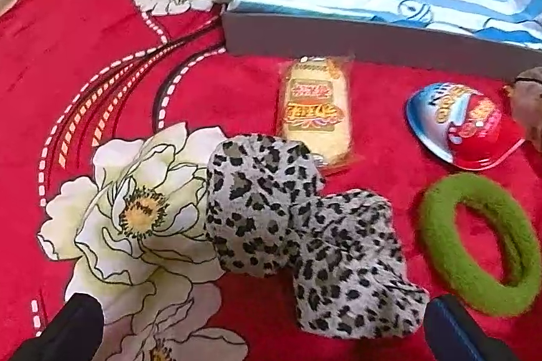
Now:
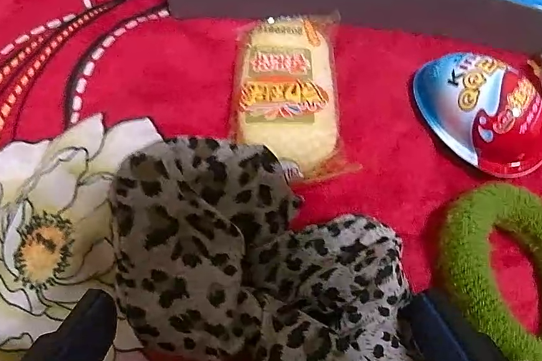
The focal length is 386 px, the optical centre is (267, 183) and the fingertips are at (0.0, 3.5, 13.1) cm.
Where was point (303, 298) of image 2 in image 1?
[325, 238]
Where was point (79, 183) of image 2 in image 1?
[169, 169]
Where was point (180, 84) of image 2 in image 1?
[240, 103]
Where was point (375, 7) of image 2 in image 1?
[380, 49]
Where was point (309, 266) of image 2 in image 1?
[329, 221]
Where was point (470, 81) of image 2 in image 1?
[443, 102]
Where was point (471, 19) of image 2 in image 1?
[455, 55]
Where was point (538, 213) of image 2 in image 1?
[495, 194]
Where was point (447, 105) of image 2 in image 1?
[428, 119]
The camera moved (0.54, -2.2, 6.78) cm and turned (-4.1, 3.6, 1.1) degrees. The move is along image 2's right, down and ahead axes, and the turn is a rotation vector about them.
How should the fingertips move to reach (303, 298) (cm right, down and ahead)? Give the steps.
In image 1: (325, 238)
Lens distortion: small
Without the rotation = (325, 238) rotated by (4.1, -3.6, -1.1) degrees = (301, 209)
Parallax in y = 209 - 298 = -89 px
Pixels from centre = 209 - 183 = 26 px
Depth = (focal length × move down - pixels from centre × move ahead) / parallax = (386 × (-2.2) - 26 × 6.78) / (-89) = (-849.2 - 176.28) / (-89) = -1025.48 / (-89) = 11.5 cm
Right of the camera ≈ 1.1 cm
Down from the camera ≈ 3.6 cm
From the fingertips = (right, down, depth) - fingertips = (1.1, 3.6, 11.5) - (0.0, 3.5, 13.1) = (1.1, 0.1, -1.6) cm
Between the fingers? yes
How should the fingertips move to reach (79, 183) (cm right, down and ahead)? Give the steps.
In image 1: (169, 169)
Lens distortion: too large to triangulate
Estimated depth ≈ 13.3 cm
Right of the camera ≈ -7.1 cm
Down from the camera ≈ 0.0 cm
From the fingertips = (right, down, depth) - fingertips = (-7.1, 0.0, 13.3) - (0.0, 3.5, 13.1) = (-7.1, -3.5, 0.2) cm
Between the fingers? no
